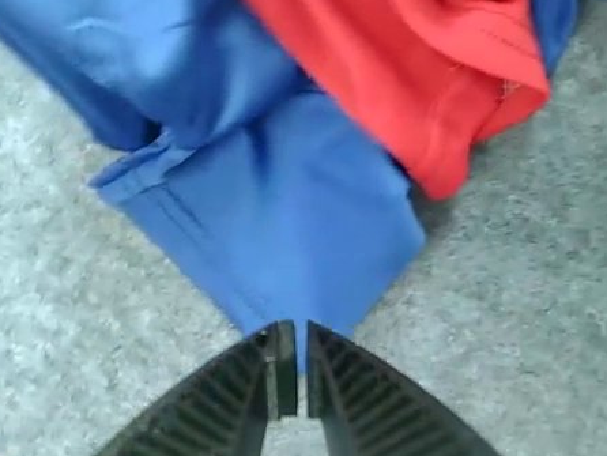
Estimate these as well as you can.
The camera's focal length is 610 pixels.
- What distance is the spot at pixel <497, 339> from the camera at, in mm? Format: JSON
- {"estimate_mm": 211}
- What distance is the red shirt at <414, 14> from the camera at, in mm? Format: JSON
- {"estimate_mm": 158}
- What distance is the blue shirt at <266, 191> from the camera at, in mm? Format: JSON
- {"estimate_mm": 208}
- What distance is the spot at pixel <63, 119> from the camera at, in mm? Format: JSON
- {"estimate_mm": 217}
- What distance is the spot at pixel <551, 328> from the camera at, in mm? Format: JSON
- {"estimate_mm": 208}
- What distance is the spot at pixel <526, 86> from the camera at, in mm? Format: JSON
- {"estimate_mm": 181}
